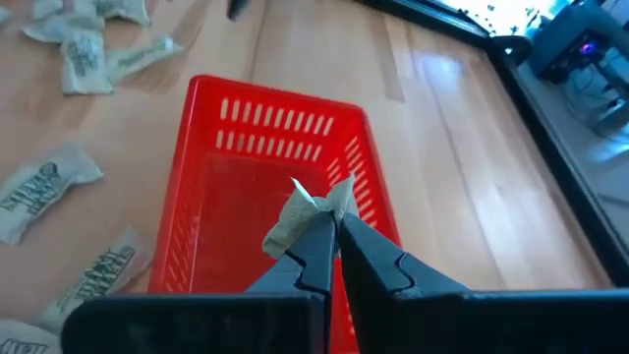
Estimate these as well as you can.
Prompt: Find out if point [548, 101] is farther than 4000 millimetres from the camera
A) No
B) Yes
Response: A

Prompt: For point [122, 19] and point [258, 181], which is farther from the camera?
A) point [258, 181]
B) point [122, 19]
Response: B

Prompt: Taking 90 millimetres as the threshold, is point [328, 256] beyond it from the camera?
A) Yes
B) No
Response: B

Prompt: Range to point [333, 118]?
A) 501 millimetres
B) 215 millimetres
C) 766 millimetres
D) 328 millimetres
Response: B

Prompt: Distance of point [502, 148] from the lens?
A) 735 millimetres
B) 172 millimetres
C) 355 millimetres
D) 1521 millimetres
Response: C

